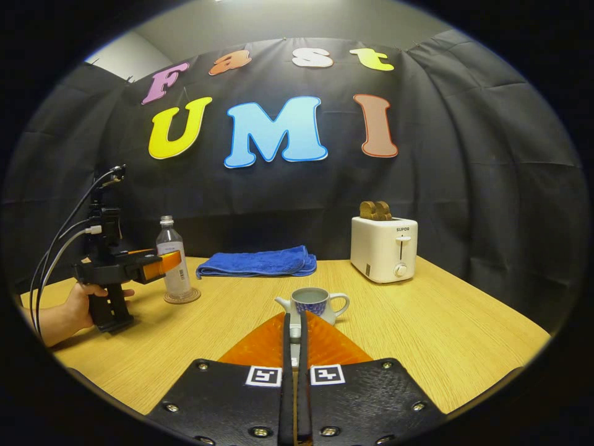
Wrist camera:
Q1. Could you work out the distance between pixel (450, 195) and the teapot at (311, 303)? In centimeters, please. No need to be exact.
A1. approx 66 cm

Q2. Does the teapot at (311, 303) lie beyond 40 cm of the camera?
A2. No.

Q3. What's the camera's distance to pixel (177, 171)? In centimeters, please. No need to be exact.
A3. I'd estimate 64 cm.

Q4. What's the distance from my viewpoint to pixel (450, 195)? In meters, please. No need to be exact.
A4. Pixel (450, 195) sits about 0.55 m away.

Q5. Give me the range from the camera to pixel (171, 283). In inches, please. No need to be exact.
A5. About 13 in.

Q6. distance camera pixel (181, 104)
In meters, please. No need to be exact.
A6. About 0.61 m from the camera.

